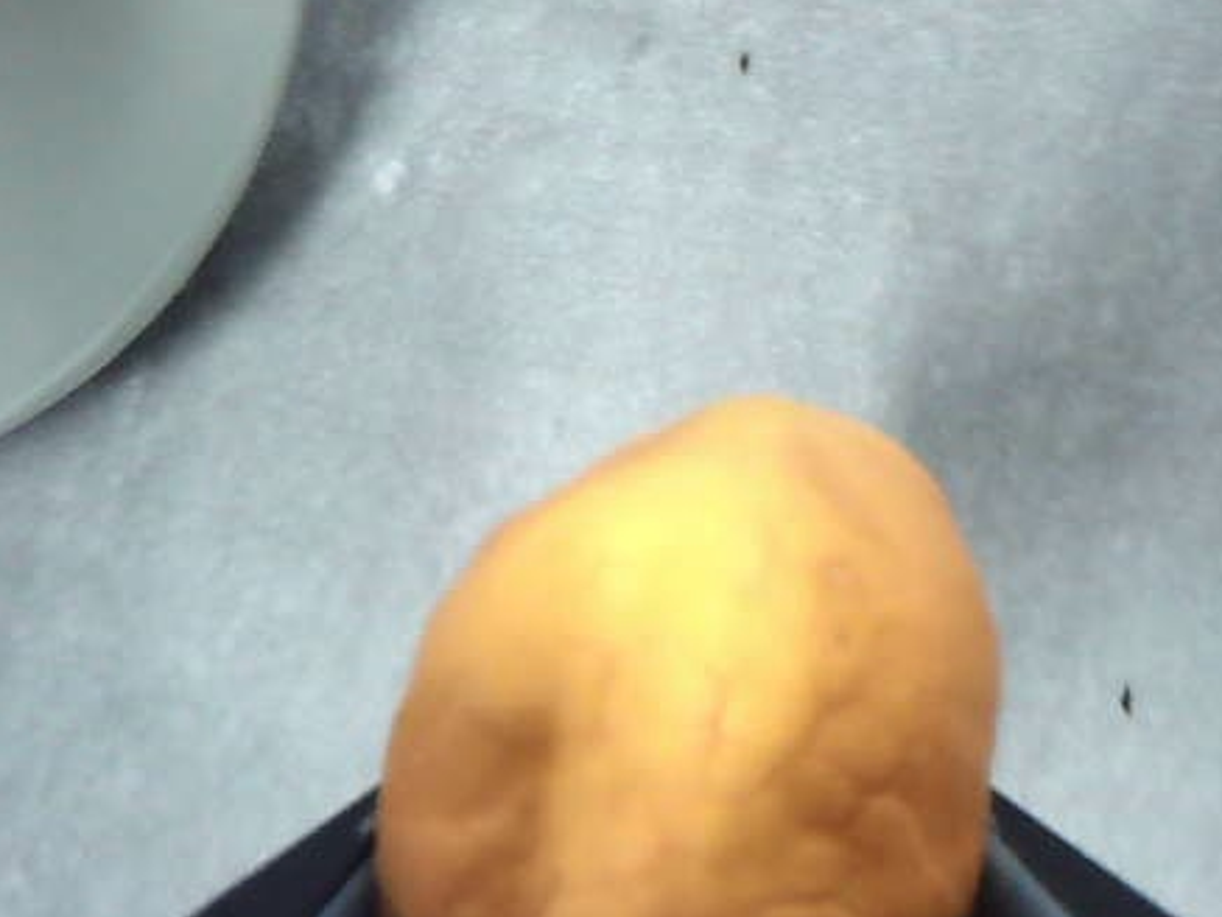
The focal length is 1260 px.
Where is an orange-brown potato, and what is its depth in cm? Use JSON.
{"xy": [689, 792], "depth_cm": 8.8}
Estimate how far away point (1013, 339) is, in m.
0.28
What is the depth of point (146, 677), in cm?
29.9
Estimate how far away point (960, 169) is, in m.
0.28
